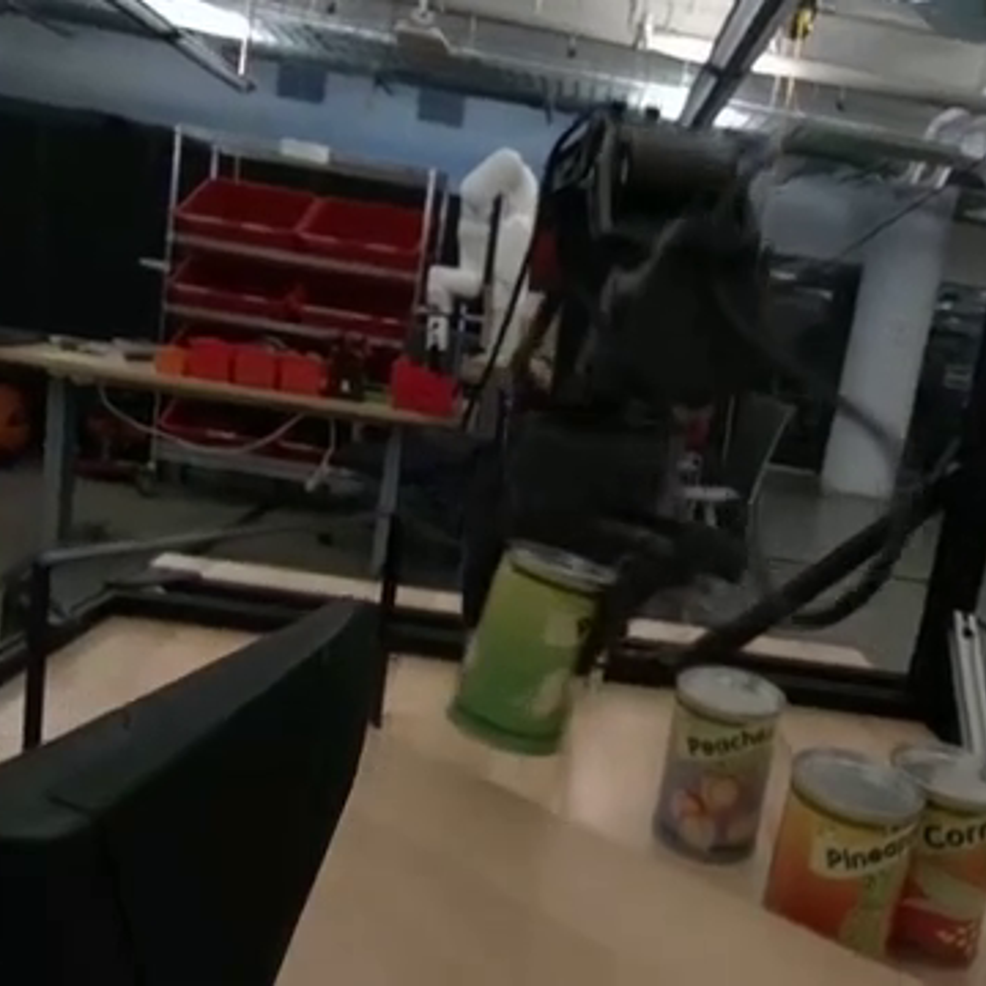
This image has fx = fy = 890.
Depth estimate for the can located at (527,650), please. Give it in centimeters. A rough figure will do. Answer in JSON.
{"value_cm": 45}

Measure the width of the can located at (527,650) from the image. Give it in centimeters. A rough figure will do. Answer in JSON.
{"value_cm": 5}

